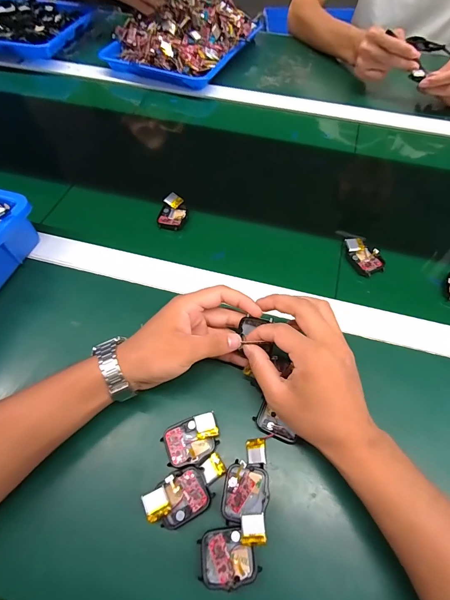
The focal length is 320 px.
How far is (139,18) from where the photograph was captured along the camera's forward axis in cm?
63.4

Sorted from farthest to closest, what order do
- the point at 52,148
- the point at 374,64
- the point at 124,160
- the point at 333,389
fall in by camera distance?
the point at 124,160 → the point at 52,148 → the point at 374,64 → the point at 333,389

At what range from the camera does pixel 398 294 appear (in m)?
0.377

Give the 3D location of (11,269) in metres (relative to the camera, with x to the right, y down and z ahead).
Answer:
(-0.253, -0.036, 0.397)

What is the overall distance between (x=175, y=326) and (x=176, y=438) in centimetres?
10.5

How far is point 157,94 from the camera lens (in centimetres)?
64.3

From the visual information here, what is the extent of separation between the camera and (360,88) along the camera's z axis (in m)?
0.650

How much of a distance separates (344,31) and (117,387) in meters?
0.767

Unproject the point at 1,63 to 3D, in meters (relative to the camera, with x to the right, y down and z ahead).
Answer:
(-0.458, -0.489, 0.690)

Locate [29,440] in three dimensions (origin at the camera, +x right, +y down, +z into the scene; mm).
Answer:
(-153, 111, 259)

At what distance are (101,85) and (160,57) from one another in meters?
0.166

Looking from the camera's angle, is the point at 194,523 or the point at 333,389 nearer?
the point at 333,389

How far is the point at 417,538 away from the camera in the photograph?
208 mm

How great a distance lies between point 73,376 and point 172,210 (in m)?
0.270

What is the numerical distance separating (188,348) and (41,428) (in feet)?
0.430

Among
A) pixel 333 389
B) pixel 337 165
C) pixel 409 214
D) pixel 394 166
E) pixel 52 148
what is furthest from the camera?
pixel 52 148

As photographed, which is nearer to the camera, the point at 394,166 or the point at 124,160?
the point at 394,166

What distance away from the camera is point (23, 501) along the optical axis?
10.91 inches

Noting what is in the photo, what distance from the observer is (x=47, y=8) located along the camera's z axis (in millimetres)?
716

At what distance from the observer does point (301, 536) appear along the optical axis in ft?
0.867

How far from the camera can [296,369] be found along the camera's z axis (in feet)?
0.810

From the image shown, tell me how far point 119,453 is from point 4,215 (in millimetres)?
283

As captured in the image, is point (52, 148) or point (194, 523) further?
point (52, 148)
